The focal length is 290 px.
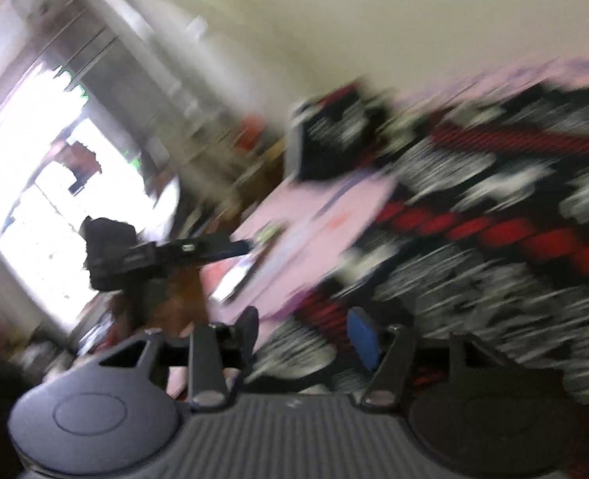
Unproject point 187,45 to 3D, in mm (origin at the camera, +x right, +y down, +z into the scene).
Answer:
(-416, -745, 895)

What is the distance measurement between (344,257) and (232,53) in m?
0.816

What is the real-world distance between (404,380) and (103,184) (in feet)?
7.713

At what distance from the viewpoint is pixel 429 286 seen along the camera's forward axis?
203 mm

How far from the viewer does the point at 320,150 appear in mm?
509

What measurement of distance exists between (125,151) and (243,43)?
1.490 m

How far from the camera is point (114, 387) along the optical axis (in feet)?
0.170

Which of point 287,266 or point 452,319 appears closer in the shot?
point 452,319

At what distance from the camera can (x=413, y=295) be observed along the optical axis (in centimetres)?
21.1

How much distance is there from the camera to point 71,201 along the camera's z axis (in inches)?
71.86

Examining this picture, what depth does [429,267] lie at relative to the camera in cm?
21.6

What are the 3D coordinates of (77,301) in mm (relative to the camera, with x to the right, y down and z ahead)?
(-1982, 553, 2089)

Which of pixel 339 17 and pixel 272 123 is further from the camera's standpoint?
pixel 272 123

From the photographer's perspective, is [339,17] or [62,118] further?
[62,118]

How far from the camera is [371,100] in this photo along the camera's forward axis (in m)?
0.475

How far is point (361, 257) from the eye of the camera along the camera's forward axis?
0.974ft

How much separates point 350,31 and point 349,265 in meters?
0.553

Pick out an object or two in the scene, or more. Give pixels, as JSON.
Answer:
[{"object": "bright window", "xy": [52, 177]}]
